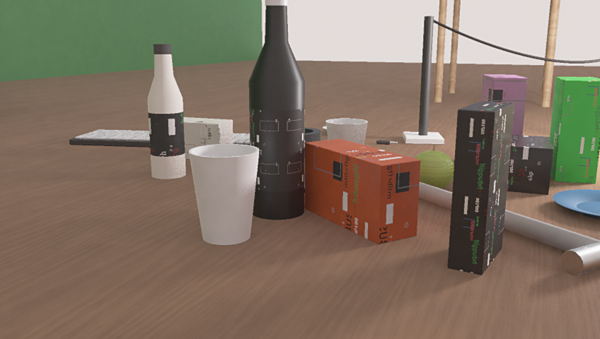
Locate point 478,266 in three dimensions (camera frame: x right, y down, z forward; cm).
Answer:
(18.8, 10.2, 60.4)

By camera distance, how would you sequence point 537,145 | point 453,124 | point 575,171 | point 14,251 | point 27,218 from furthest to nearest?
point 453,124 → point 575,171 → point 537,145 → point 27,218 → point 14,251

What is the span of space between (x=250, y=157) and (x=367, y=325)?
0.841 feet

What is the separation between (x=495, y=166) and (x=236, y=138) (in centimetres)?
79.1

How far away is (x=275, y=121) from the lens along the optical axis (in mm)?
754

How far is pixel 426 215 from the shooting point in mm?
805

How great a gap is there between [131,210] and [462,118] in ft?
1.592

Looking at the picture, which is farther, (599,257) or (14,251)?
(14,251)

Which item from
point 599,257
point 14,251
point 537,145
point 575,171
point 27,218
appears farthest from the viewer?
point 575,171

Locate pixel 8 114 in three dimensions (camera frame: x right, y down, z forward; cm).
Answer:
(-92.6, -17.7, 182.9)

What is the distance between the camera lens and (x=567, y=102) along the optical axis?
0.963 meters

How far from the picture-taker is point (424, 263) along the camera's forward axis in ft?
2.086

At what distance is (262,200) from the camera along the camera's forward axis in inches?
30.87

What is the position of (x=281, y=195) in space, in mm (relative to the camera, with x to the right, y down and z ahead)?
(-24, 35, 778)

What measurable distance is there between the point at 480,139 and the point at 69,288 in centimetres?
43.6

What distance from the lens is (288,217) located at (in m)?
0.788

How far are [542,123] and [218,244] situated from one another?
4.195 feet

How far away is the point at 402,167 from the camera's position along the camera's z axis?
688mm

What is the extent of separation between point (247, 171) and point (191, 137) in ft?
1.671

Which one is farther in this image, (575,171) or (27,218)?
(575,171)

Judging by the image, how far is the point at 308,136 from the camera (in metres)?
1.178

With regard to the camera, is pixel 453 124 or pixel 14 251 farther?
pixel 453 124

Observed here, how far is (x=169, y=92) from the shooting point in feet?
3.219
